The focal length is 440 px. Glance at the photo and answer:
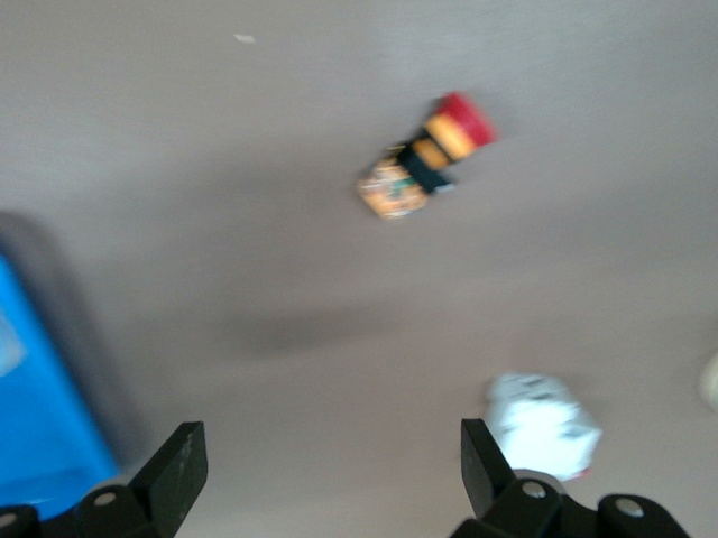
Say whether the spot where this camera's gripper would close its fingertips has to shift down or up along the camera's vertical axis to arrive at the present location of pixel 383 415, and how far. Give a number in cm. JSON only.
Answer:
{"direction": "down", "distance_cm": 5.4}

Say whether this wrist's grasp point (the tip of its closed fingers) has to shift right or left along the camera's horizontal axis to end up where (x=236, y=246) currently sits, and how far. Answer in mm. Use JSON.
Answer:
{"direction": "left", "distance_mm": 74}

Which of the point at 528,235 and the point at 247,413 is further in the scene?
the point at 247,413

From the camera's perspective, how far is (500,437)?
31.5 centimetres

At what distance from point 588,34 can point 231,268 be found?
26.5cm

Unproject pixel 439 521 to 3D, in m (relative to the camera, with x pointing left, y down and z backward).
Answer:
(-0.068, 0.221, -0.378)

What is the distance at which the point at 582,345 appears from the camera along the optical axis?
319 millimetres

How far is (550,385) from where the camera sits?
1.039 feet

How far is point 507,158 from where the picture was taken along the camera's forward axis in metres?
0.274

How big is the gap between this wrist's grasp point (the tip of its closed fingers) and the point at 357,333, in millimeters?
153

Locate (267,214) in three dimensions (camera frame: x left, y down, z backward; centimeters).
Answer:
(6.2, -3.7, -28.7)

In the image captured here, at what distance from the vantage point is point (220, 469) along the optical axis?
1.181 ft

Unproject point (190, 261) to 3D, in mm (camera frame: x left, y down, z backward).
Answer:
(118, -6, -299)

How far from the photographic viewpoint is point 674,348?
1.047ft

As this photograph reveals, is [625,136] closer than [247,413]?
Yes

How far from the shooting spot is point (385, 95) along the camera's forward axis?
263 millimetres

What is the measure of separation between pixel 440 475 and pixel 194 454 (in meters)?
0.275

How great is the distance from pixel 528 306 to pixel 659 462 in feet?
0.621

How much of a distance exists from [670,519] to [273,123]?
0.258m

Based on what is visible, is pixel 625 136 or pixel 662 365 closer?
pixel 625 136

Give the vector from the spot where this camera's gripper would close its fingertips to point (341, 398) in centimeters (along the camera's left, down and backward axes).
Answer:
(0.5, 3.9, -17.2)

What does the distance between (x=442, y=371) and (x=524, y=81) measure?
20.5 cm

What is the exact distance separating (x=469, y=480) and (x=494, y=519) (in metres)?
0.048

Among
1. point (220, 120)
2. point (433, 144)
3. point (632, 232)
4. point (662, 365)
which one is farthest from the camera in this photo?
point (662, 365)

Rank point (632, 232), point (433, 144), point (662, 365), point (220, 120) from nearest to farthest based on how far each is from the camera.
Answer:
point (433, 144)
point (220, 120)
point (632, 232)
point (662, 365)

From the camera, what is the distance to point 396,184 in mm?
252

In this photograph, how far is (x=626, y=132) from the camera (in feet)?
0.880
